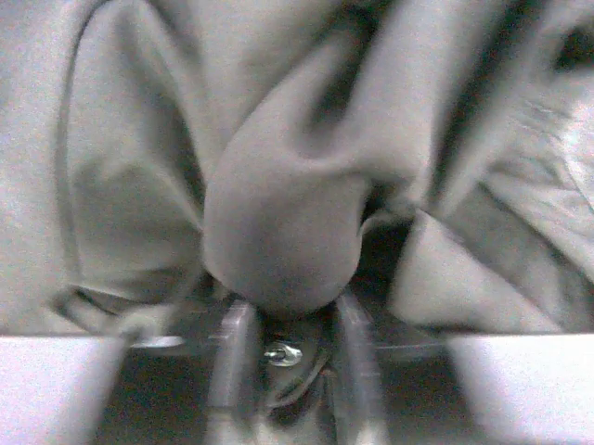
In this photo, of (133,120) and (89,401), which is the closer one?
(89,401)

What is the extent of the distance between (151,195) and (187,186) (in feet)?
0.047

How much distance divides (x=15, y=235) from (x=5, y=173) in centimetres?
2.4

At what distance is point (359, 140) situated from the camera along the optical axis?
9.6 centimetres

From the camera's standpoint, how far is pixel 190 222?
0.466 feet

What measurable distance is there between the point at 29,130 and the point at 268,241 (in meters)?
0.107

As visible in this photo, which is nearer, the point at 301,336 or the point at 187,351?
the point at 187,351

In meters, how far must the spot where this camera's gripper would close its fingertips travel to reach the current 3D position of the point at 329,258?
0.052

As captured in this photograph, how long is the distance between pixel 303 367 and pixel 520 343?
0.083m

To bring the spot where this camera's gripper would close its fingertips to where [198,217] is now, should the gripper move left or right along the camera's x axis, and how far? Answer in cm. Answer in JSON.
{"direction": "left", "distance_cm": 3.8}

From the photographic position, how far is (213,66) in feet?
0.377

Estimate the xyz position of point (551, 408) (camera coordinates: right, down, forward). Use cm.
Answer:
(2.1, 1.5, 3.0)

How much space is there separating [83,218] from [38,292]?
0.129 ft

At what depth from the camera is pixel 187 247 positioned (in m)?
0.146

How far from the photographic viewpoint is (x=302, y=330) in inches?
4.23

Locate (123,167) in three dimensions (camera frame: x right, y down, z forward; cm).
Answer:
(-6.6, -2.2, 13.5)

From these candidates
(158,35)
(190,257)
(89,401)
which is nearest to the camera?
(89,401)

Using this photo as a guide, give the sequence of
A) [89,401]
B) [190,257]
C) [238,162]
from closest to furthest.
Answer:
[89,401]
[238,162]
[190,257]

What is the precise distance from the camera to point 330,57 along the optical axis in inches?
4.25

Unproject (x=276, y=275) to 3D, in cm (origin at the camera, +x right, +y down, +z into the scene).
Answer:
(-0.7, 1.3, 9.9)

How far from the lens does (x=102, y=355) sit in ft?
0.110

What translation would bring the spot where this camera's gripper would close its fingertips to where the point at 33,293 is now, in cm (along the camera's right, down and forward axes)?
(-10.9, 0.8, 0.0)

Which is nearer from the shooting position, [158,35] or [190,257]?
[158,35]

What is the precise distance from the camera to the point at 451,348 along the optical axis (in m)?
0.034

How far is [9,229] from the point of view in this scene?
14.2cm

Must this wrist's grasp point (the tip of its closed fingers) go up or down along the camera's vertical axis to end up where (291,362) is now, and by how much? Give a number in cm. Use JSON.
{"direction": "down", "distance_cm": 2.1}

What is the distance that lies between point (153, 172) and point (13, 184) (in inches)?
2.19
